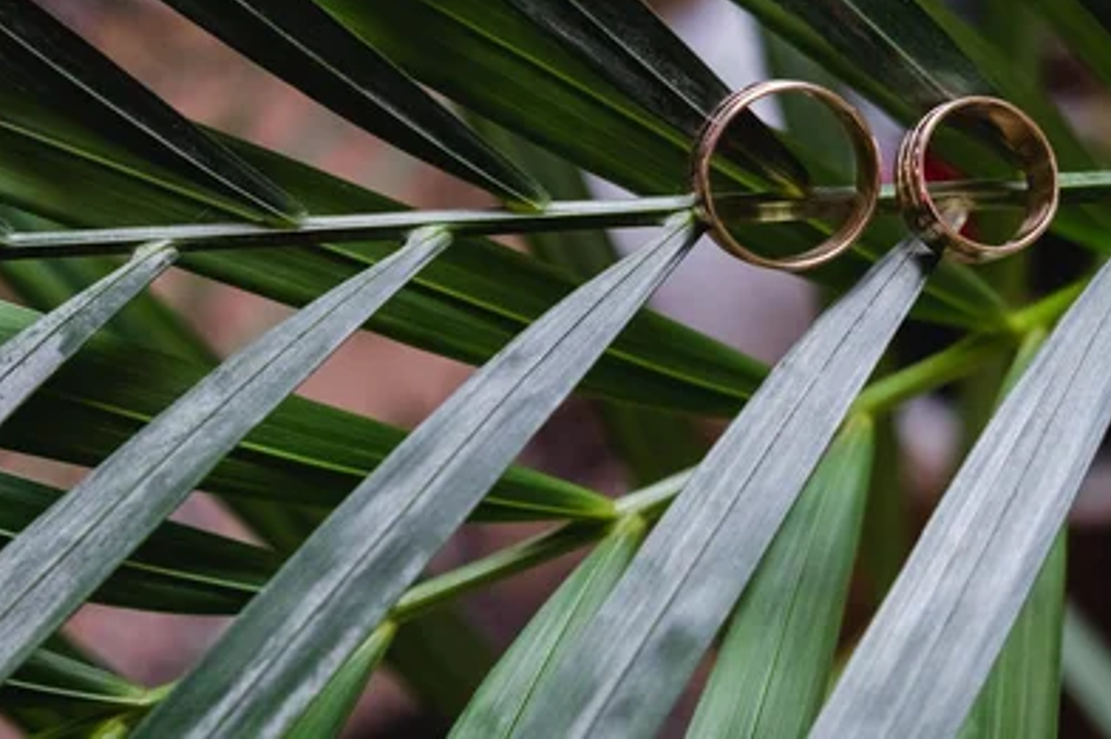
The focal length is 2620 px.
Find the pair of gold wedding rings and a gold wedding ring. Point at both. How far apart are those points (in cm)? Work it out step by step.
Pair of gold wedding rings: at (905, 176), depth ~ 27.9 cm
Gold wedding ring: at (860, 174), depth ~ 29.0 cm
Offset across the image ~ 0.3 cm
Depth offset = 29.0 - 27.9 = 1.1 cm
Distance = sqrt(offset across the image**2 + depth offset**2) = sqrt(0.3**2 + 1.1**2) = 1.1 cm
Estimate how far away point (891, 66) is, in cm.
29.6
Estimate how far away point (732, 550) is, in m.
0.260
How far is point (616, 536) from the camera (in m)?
0.326
